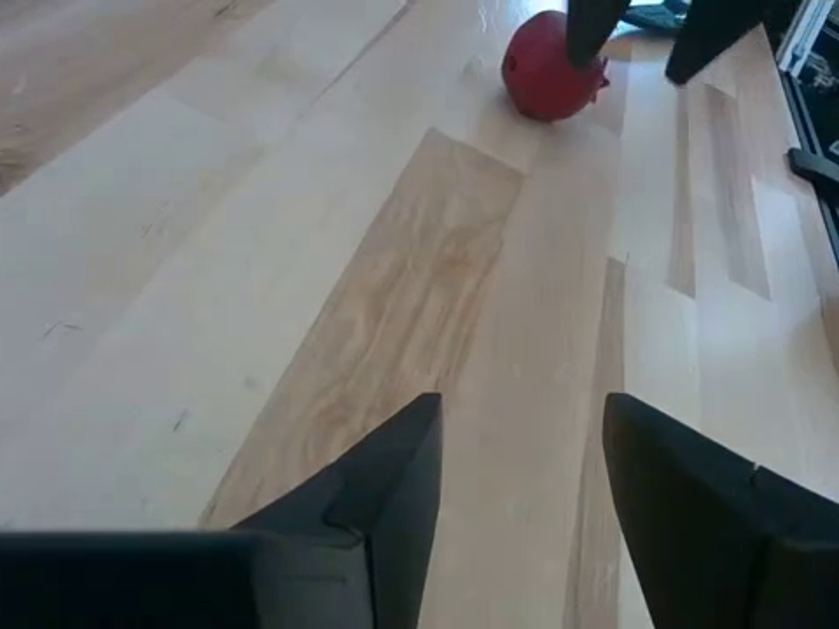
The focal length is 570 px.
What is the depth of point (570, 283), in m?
0.219
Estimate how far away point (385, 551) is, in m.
0.062
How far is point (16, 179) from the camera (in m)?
0.155
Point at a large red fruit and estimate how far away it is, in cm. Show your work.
Location: (553, 88)
Opposite edges: (515, 32), (581, 107)
Size in the image = √((581 - 515)² + (107 - 32)²) = 100 px
True size ≈ 4.5 cm
Distance from the camera = focal length × true size / size in the image = 570 × 4.5 / 100 = 25.6 cm
